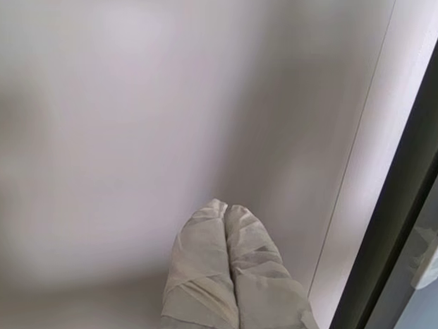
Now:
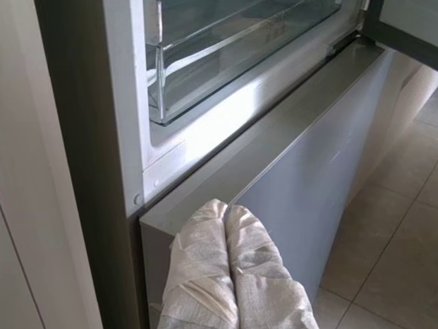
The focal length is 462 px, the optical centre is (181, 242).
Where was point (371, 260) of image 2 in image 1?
out of view
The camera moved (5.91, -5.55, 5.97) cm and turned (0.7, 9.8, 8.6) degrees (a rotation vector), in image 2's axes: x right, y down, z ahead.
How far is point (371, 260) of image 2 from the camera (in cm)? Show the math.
Same point in image 1: out of view, so can't triangulate
Depth ~ 141.0 cm
